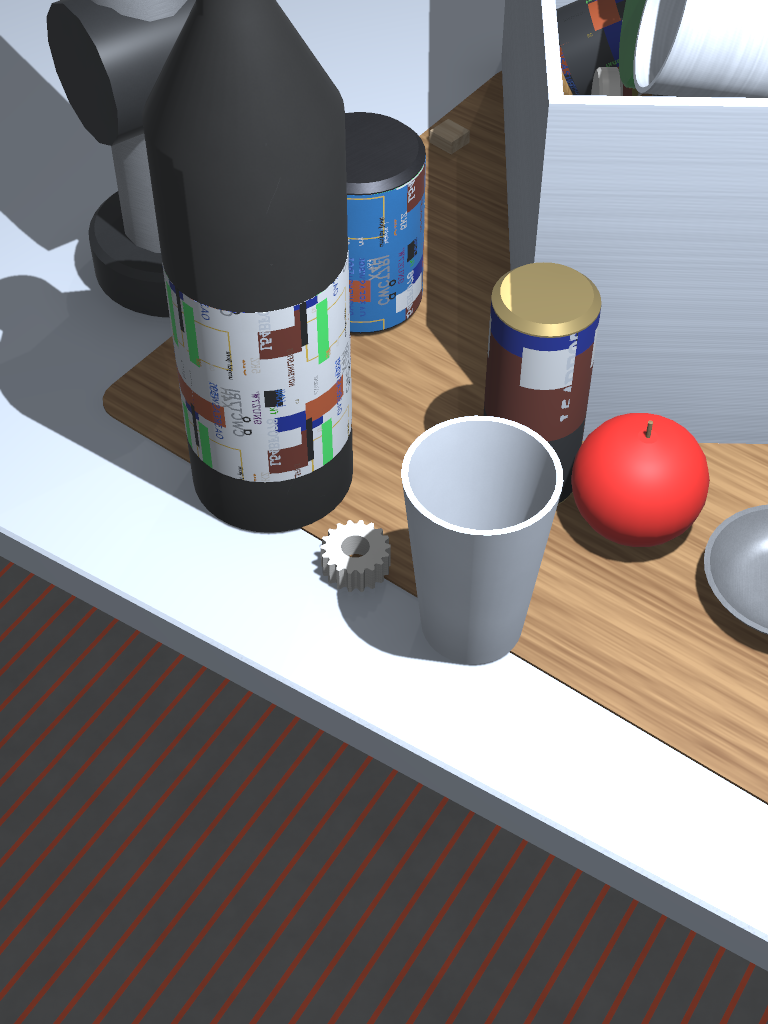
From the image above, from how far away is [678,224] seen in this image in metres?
0.75

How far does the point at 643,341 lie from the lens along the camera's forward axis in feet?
2.65

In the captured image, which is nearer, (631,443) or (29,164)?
(631,443)

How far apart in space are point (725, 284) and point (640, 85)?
0.14 m

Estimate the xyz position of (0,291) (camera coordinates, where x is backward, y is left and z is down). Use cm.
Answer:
(-95.1, 23.5, -13.5)

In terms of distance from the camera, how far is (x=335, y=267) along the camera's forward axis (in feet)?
2.34

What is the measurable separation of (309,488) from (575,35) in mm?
401

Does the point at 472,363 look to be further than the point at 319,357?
Yes

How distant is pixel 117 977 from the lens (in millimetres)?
1629

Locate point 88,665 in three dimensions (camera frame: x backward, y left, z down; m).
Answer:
(-1.891, 0.361, 0.187)

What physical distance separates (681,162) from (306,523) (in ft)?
0.88

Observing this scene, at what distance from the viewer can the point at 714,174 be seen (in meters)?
0.73

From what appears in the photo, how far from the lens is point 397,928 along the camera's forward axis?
1.67 meters

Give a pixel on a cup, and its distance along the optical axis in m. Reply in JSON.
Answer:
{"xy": [471, 564], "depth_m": 0.694}

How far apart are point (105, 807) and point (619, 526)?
3.683 ft

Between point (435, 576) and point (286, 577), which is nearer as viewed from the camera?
point (435, 576)

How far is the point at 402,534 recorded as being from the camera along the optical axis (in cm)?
82.1

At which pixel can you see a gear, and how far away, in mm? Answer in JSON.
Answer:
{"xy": [358, 566], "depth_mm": 787}

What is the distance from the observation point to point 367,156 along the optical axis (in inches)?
33.70
